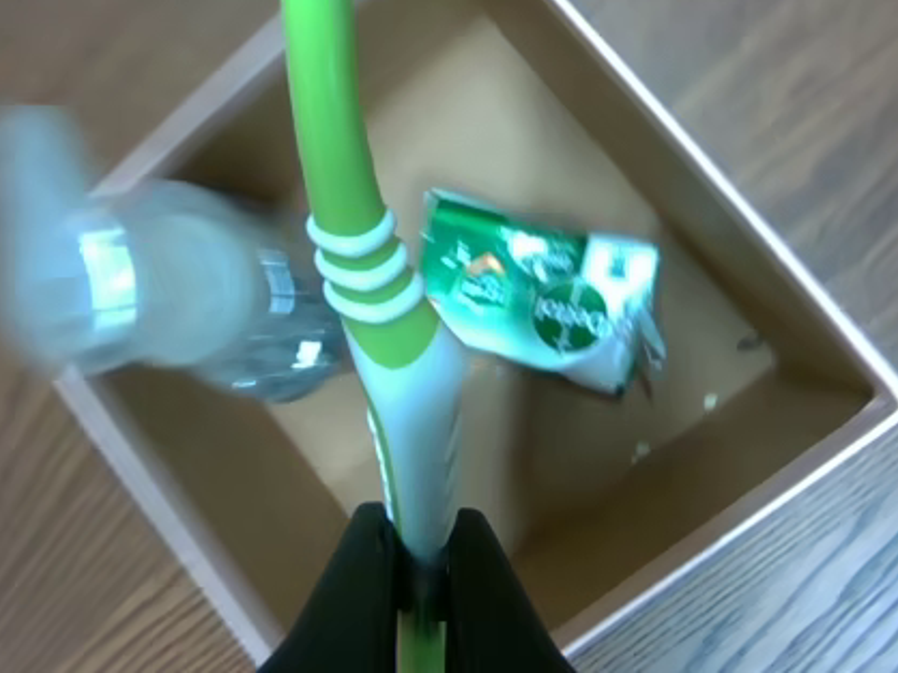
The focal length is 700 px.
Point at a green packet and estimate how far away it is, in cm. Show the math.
Position in the image: (540, 289)
Endpoints: (523, 365), (556, 231)
Size in the image = √((556 − 523)² + (365 − 231)²) = 138 px
Real size ≈ 5.2 cm
Distance = focal length × real size ÷ size in the image = 700 × 5.2 ÷ 138 = 26.4 cm
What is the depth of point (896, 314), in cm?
26.4
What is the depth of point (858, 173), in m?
0.27
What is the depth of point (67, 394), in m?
0.22
